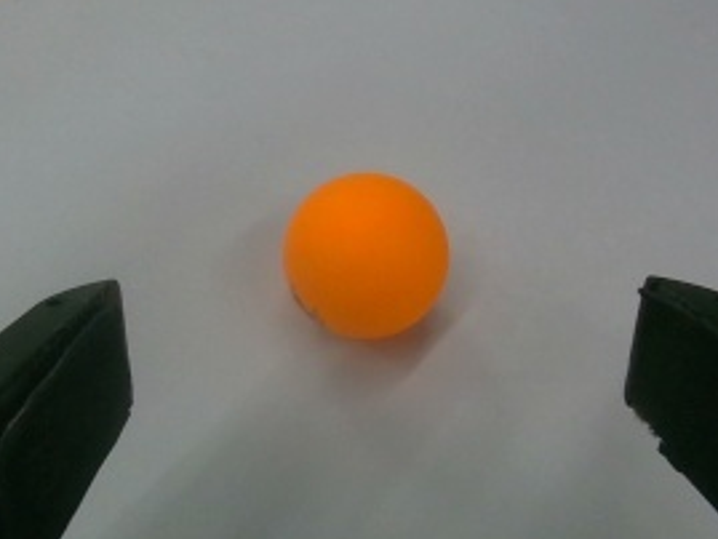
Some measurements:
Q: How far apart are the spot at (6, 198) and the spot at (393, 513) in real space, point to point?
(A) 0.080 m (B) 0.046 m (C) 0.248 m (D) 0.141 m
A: D
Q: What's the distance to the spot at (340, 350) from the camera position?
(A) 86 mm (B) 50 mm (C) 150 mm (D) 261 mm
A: C
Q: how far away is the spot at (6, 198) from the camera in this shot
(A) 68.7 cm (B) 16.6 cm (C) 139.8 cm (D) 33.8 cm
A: B
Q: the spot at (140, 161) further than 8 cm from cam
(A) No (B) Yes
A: B
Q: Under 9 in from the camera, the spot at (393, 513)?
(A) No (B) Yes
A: B
